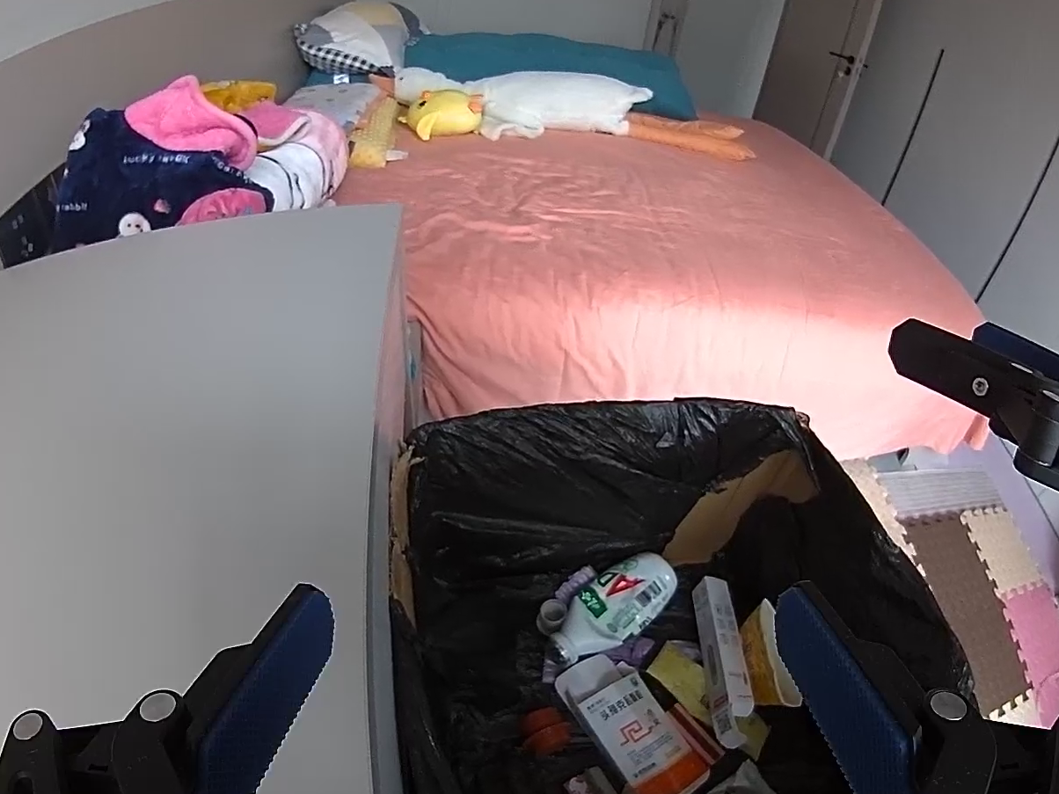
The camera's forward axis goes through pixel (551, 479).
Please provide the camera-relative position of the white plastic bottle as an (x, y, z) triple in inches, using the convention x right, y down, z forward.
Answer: (2.2, 5.3, 18.9)
